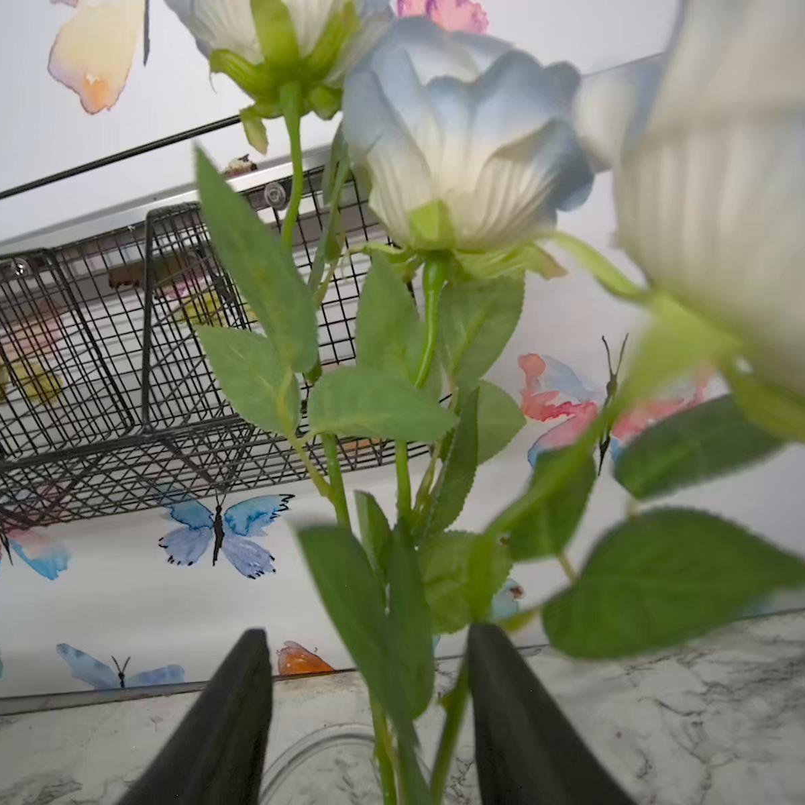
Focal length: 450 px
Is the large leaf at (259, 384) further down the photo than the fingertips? No.
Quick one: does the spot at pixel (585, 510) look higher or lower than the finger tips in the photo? Higher.
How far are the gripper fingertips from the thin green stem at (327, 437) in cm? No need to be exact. 7 cm.
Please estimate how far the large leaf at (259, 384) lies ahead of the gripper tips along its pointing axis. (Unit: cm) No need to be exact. 8 cm.
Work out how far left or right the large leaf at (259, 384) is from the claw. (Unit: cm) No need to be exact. Left: 4 cm.
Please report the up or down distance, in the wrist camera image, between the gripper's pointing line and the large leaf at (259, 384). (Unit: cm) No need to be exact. Up: 2 cm.
